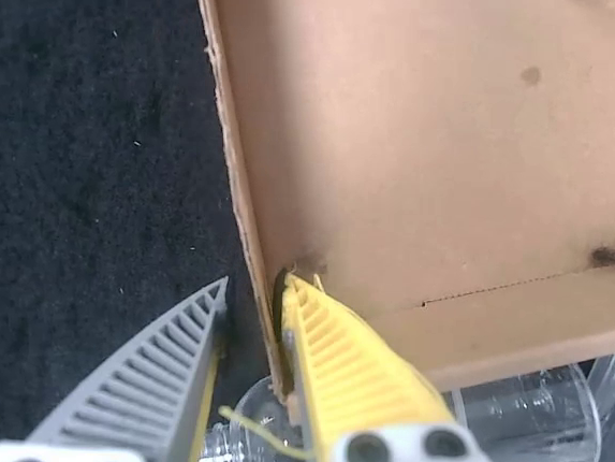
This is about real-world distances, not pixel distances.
Straight-line distance, the spot at pixel <572, 408> to the spot at pixel <276, 257>? Answer: 10.6 cm
The spot at pixel <242, 66> to the spot at pixel <123, 288>, how far? Answer: 8.0 cm
Let me know the depth of the spot at pixel <271, 399>. Answer: 14.9 cm
Does the spot at pixel <123, 288> sit beyond the 30 cm mark from the camera? Reply YES or NO. Answer: NO
